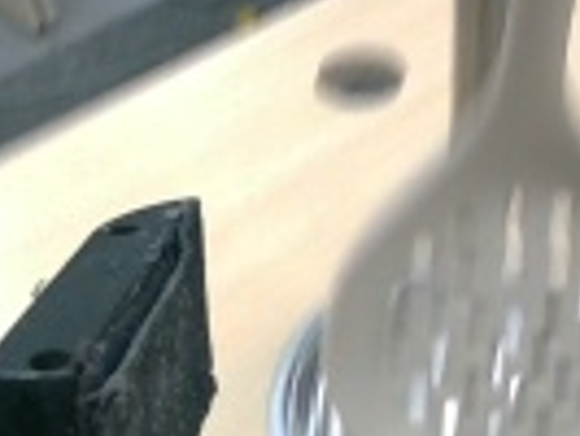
The camera's distance to the spot at pixel x=381, y=63 is greater than its distance to the spot at pixel x=333, y=259 by 4.4 in.
The camera's distance to the spot at pixel x=194, y=176 comes out to 18.7 in.
Comparing the spot at pixel x=403, y=80 and the spot at pixel x=316, y=311, the more distant object is the spot at pixel x=403, y=80.
The z-distance from the camera to the spot at pixel x=333, y=198 is 17.9 in.
Measured from the camera, the spot at pixel x=2, y=194 is 18.7 in away.
The actual distance between the spot at pixel x=2, y=194 and the spot at pixel x=403, y=80 is close to 8.5 in.
